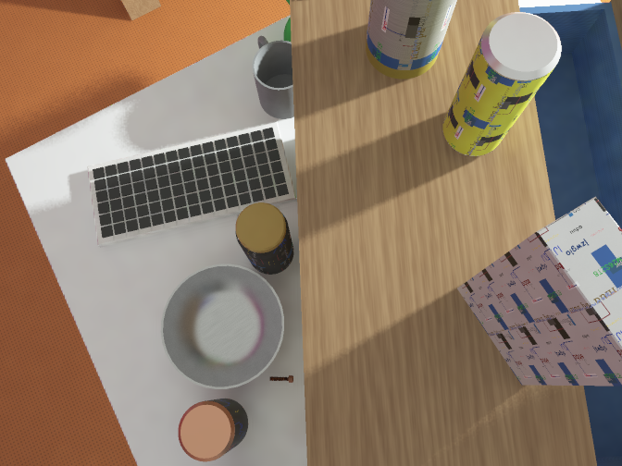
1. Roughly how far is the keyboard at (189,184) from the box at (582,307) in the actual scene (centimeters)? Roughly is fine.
About 63 cm, straight-line.
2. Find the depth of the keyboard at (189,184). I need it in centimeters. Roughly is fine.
The camera is 81 cm from the keyboard at (189,184).
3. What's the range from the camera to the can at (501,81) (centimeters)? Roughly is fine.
Roughly 37 cm.
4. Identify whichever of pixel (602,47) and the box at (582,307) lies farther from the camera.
Pixel (602,47) is the more distant one.
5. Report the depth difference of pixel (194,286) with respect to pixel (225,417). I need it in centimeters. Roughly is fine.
It's 14 cm farther away.
